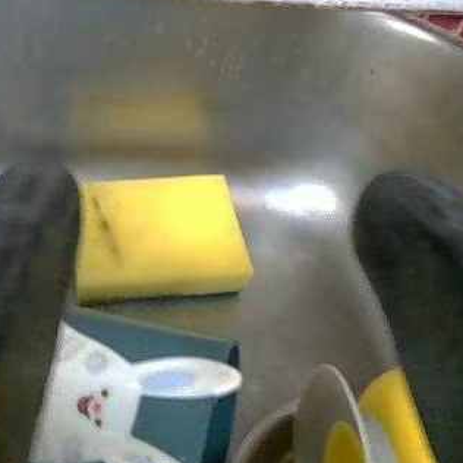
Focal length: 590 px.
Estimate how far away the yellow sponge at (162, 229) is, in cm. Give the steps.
True span ≈ 6.9 cm
Edge pixels: (160, 177), (166, 298)
Span in pixels = √((166 − 160)² + (298 − 177)²) = 121 px
Distance from the camera = focal length × true span ÷ span in pixels = 590 × 6.9 ÷ 121 = 33.6 cm
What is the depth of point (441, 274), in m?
0.075
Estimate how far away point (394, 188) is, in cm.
9.4
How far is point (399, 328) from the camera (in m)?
0.087
